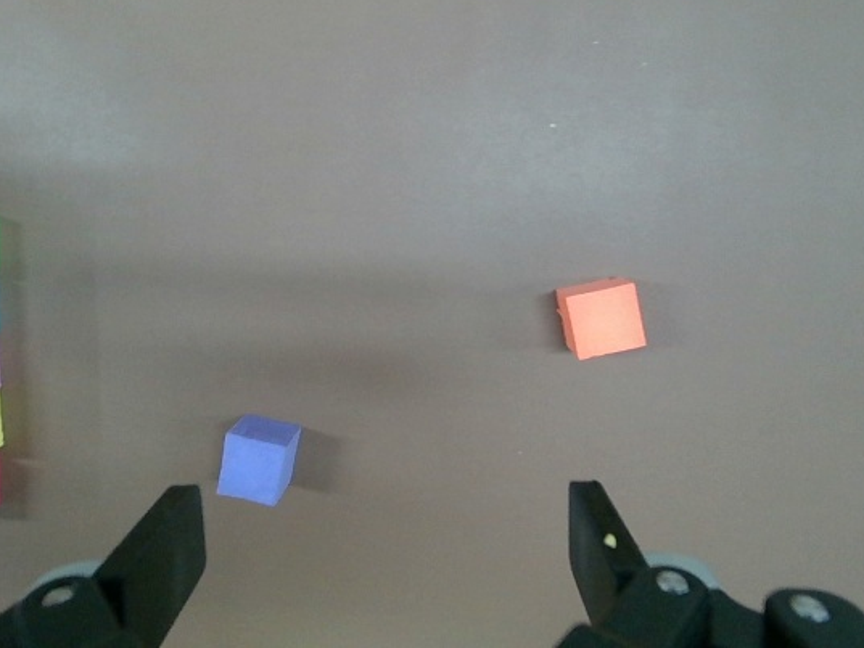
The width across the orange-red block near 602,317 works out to 68 millimetres.
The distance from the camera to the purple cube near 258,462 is 587 millimetres.
